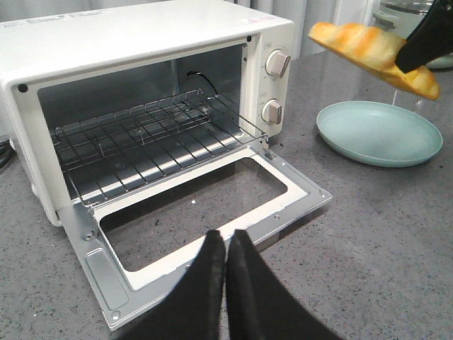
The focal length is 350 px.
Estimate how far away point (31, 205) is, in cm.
46.1
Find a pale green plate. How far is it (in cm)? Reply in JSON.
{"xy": [375, 134], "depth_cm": 61.3}
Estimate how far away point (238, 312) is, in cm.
7.5
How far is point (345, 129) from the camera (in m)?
0.625
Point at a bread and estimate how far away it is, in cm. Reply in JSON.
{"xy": [371, 47], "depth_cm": 37.4}
